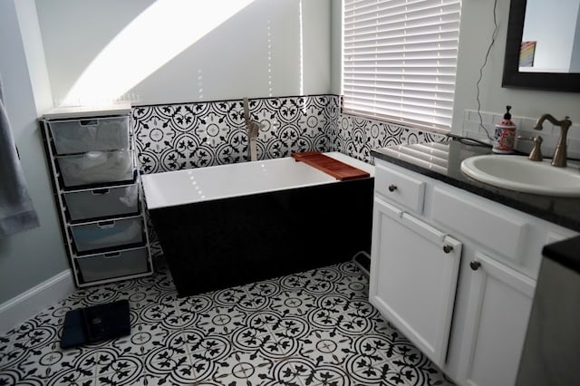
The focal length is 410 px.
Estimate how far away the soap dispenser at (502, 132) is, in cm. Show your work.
Edges: (508, 105), (502, 153)
Actual span ~ 21.6 cm
Apparent span = sqrt((508 - 502)**2 + (153 - 105)**2) = 48 px
Depth = focal length * actual span / apparent span = 410 * 21.6 / 48 = 184.5 cm
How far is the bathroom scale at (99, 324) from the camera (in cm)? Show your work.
Edges: (61, 331), (130, 317)
Actual span ~ 39.6 cm
Apparent span = sqrt((130 - 61)**2 + (331 - 317)**2) = 70 px
Depth = focal length * actual span / apparent span = 410 * 39.6 / 70 = 231.9 cm
